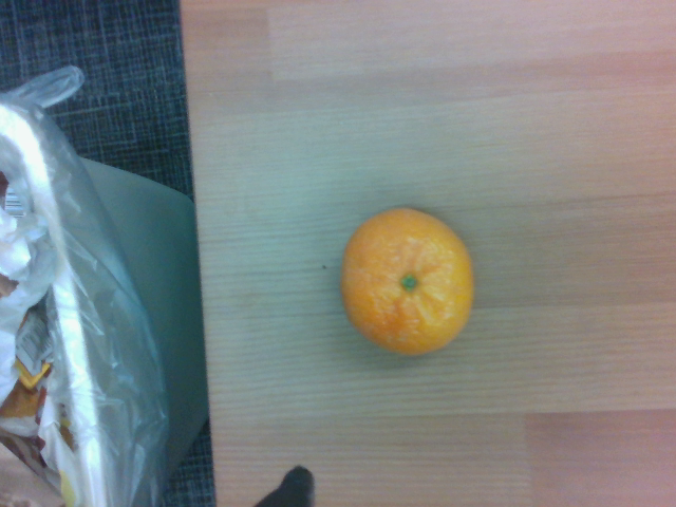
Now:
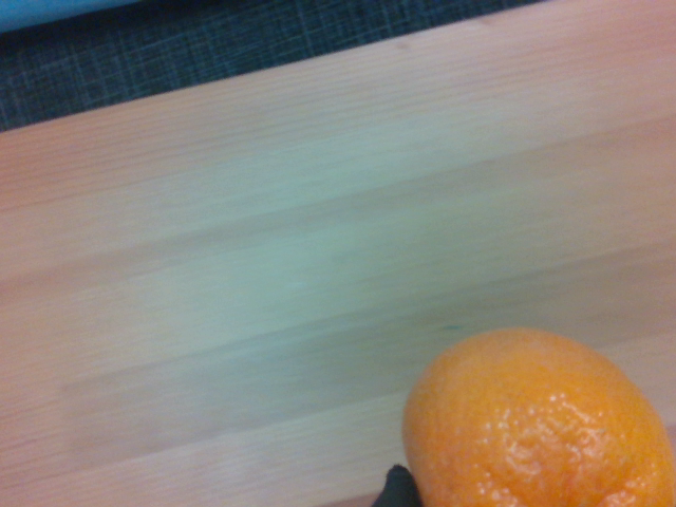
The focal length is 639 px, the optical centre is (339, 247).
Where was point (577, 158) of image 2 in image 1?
out of view
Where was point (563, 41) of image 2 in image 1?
out of view
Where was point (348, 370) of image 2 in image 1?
[620, 221]
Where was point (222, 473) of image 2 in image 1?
hidden
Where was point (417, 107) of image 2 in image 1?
out of view
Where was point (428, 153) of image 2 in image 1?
out of view
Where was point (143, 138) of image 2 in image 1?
out of view
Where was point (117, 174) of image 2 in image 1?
out of view
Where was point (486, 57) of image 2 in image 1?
out of view
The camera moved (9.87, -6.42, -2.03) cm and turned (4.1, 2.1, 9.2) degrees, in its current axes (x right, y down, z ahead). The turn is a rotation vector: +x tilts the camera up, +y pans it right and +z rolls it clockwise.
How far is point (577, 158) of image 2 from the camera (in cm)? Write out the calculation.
Same point in image 1: out of view, so can't triangulate
Estimated depth: about 29.1 cm
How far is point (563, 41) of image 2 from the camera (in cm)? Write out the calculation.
Same point in image 1: out of view, so can't triangulate
Estimated depth: about 29.6 cm
